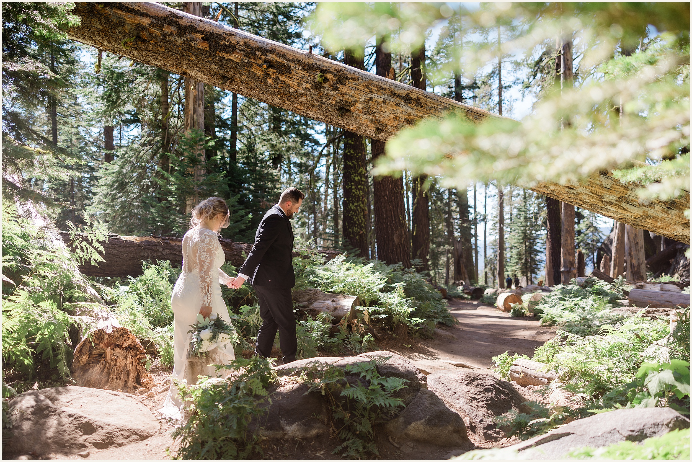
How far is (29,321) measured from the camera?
4273 millimetres

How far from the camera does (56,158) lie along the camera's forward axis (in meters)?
4.61

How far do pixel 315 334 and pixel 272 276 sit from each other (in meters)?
1.51

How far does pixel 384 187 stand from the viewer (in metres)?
11.9

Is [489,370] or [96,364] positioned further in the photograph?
[489,370]

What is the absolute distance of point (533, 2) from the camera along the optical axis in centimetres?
198

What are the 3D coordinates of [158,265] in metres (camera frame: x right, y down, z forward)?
(-3.81, 0.70, 8.00)

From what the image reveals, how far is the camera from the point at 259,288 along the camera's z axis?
519 centimetres

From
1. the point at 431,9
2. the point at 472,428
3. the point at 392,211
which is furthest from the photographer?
the point at 392,211

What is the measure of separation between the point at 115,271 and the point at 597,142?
8404 mm

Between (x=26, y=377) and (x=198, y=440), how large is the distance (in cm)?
280

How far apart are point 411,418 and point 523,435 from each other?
0.96 metres

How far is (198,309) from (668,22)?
4313 millimetres

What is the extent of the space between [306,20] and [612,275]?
1752 centimetres

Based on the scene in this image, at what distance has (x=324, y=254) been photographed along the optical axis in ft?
31.6

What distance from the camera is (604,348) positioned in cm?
475

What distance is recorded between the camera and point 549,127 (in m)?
1.75

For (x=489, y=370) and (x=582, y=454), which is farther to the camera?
(x=489, y=370)

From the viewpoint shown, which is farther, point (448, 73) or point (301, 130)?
point (301, 130)

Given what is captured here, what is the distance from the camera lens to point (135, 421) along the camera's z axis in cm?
368

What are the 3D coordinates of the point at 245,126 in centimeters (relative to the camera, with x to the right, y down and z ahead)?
(-419, -436, 1645)

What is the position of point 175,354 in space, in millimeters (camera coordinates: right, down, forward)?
(-1851, 1346, 4277)

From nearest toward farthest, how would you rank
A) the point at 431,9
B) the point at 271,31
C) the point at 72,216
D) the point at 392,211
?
the point at 431,9 → the point at 392,211 → the point at 271,31 → the point at 72,216
